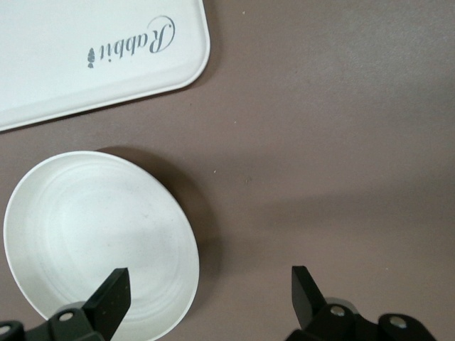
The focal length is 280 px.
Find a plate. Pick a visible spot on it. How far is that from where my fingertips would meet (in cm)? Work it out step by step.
Where the fingertips would meet: at (211, 271), depth ≈ 16.4 cm
Plate: at (87, 214), depth ≈ 27.4 cm
Ahead = object depth − fingertip depth = 27.4 − 16.4 = 11.0 cm
Right of the fingertips ≈ -13.1 cm
Down from the fingertips ≈ -1.6 cm
Straight-line distance = √(ahead² + right² + down²) = √(11.0² + (-13.1)² + (-1.6)²) = 17.2 cm
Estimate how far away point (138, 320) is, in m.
0.278
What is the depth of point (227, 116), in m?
0.237
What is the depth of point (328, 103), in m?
0.222
